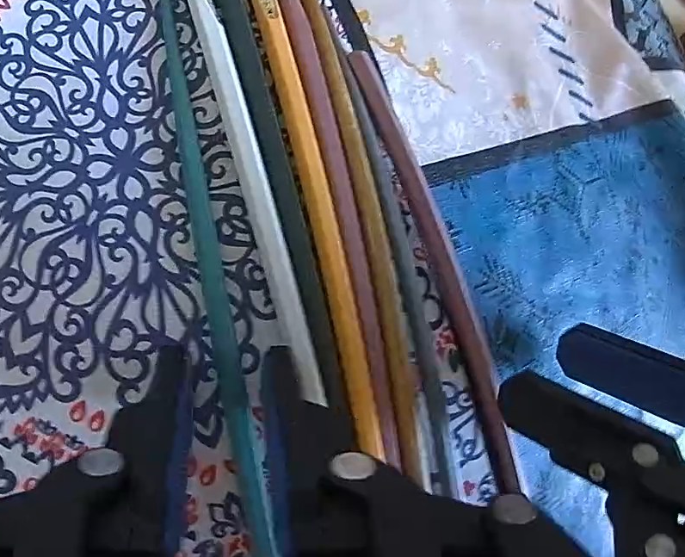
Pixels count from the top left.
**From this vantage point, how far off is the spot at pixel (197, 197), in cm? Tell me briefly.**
Around 13 centimeters.

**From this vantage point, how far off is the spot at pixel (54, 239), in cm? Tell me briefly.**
Around 12 centimeters.

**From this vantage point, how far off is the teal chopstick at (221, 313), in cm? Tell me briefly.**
Around 13 centimeters.

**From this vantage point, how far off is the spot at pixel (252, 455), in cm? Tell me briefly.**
Around 13 centimeters.

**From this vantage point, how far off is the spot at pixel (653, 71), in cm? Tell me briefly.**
Around 23 centimeters.

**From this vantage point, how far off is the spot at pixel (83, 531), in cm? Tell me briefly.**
Around 6 centimeters.

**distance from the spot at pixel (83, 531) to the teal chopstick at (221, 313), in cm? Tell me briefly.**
approx 7 centimeters

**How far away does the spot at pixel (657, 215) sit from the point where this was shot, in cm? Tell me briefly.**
Estimated at 21 centimeters.

